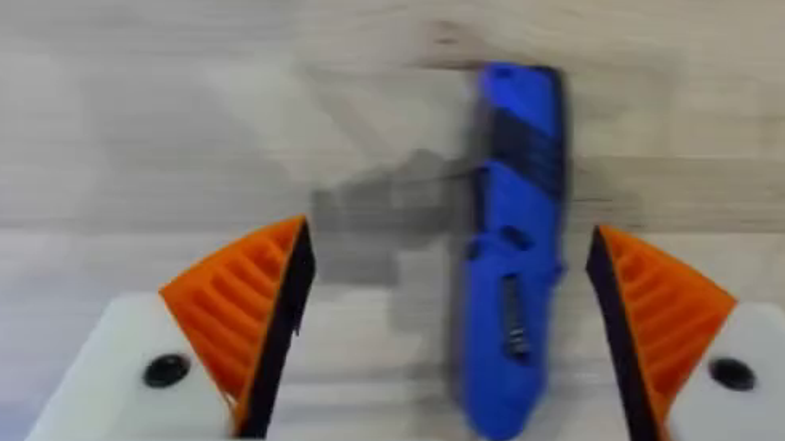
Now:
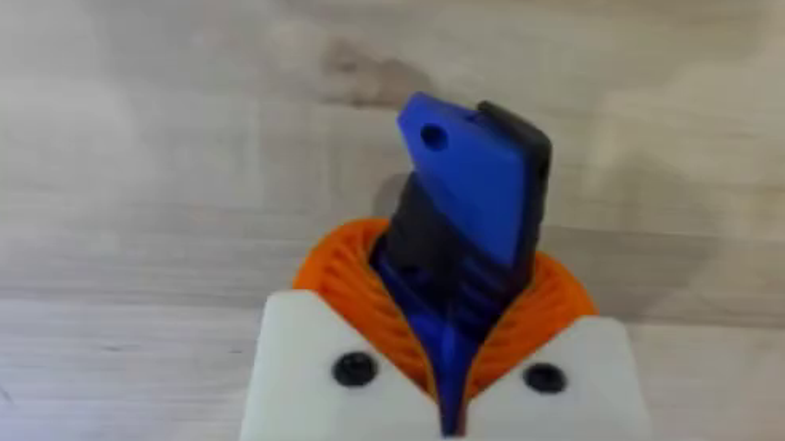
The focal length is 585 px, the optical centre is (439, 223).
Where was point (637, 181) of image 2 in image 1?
[667, 117]
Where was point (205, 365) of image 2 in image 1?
[340, 279]
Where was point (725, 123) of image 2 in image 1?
[731, 69]
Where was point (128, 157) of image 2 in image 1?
[281, 116]
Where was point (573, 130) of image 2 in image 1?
[615, 79]
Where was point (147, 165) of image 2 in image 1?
[296, 121]
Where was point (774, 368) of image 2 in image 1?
out of view
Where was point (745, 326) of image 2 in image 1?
[762, 232]
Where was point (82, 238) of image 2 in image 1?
[247, 181]
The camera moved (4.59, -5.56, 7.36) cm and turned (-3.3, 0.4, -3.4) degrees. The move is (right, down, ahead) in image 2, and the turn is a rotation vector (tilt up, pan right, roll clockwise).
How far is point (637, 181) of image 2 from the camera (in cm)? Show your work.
In image 1: (667, 117)
Lens distortion: small
Corrected for the turn = (667, 117) rotated by (3.3, -0.4, 3.4) degrees = (672, 96)
Shift in y = 96 - 181 = -85 px
Pixels from centre = 96 - 223 = -127 px
Depth = (focal length · move down - pixels from centre · move ahead) / shift = (585 · (-5.56) - (-127) · 7.36) / (-85) = (-3252.6 - (-934.72)) / (-85) = -2317.88 / (-85) = 27.3 cm
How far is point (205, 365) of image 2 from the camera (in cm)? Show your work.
In image 1: (340, 279)
Lens distortion: small
Corrected for the turn = (340, 279) rotated by (3.3, -0.4, 3.4) degrees = (334, 239)
Shift in x = 334 - 205 = 129 px
Pixels from centre = 334 - 439 = -105 px
Depth = (focal length · move right - pixels from centre · move ahead) / shift = (585 · 4.59 - (-105) · 7.36) / 129 = (2685.15 - (-772.8)) / 129 = 3457.95 / 129 = 26.8 cm
